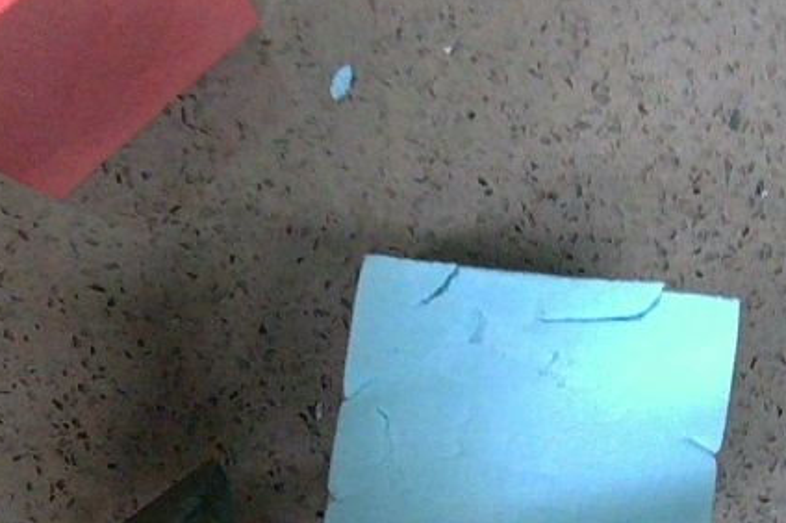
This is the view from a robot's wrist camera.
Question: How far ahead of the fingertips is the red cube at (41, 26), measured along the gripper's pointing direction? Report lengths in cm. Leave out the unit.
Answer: 4.3

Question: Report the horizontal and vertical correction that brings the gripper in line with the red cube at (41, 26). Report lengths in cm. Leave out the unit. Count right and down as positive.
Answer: (-7.4, -5.5)

